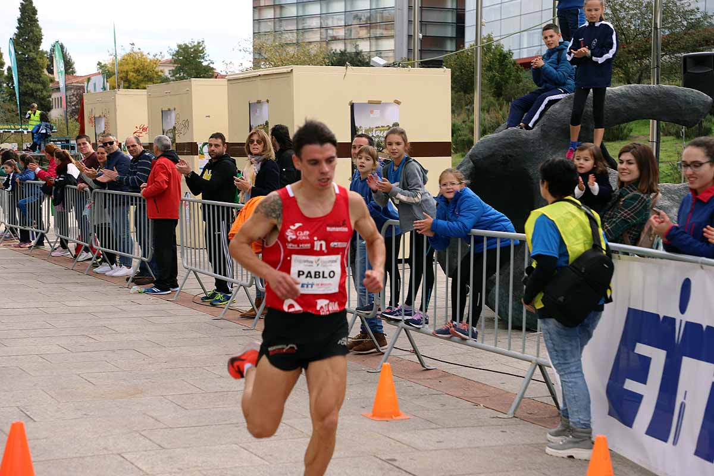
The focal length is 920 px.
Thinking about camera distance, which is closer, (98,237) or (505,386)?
(505,386)

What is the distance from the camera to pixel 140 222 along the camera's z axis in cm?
1321

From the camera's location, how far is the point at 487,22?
239ft

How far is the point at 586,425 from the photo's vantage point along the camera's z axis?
5.85m

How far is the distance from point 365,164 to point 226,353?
226 cm

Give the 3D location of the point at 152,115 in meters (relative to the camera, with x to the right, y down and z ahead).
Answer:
(-4.48, -2.69, 20.20)

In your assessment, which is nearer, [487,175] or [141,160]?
[487,175]

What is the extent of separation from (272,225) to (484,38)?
1828 inches

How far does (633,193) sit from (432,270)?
202cm

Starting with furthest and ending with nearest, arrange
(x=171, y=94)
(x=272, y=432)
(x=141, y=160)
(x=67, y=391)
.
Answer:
(x=171, y=94), (x=141, y=160), (x=67, y=391), (x=272, y=432)

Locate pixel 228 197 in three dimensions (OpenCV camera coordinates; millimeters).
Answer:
(-1657, -517, 11891)

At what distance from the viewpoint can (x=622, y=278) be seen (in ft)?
19.3

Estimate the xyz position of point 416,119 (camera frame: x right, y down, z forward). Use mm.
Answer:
(1037, -2059, 16031)

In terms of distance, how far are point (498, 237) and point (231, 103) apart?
11136 millimetres

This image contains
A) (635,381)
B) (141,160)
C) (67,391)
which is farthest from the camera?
(141,160)

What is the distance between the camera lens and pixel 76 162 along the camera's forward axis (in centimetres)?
1554

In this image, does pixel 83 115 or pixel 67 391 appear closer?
pixel 67 391

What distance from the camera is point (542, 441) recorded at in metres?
6.16

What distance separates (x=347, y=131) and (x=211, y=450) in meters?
10.4

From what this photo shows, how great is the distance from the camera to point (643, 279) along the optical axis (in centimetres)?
571

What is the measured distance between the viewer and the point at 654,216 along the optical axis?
5.62 meters

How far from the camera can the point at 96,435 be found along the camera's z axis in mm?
6082

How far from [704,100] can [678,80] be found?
29.5 m
